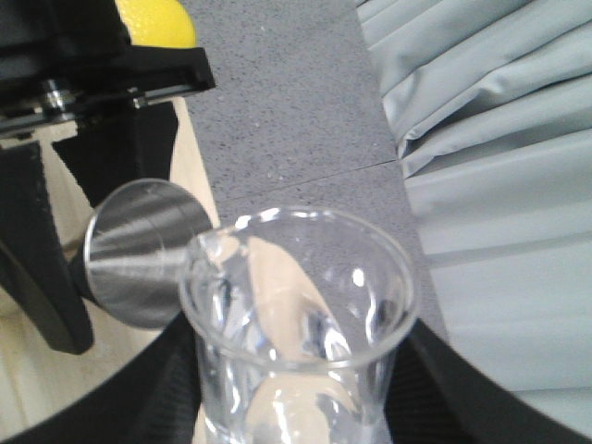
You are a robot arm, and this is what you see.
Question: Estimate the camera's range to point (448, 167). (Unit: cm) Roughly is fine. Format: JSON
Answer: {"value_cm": 55}

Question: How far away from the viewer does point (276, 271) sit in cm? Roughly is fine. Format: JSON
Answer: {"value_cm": 12}

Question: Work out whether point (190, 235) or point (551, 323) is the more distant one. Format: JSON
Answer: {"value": "point (551, 323)"}

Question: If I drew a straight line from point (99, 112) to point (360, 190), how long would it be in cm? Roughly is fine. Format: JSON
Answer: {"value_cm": 38}

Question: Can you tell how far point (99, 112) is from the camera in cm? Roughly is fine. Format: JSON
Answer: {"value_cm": 15}

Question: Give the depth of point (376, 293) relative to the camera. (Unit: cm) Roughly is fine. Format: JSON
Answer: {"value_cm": 13}

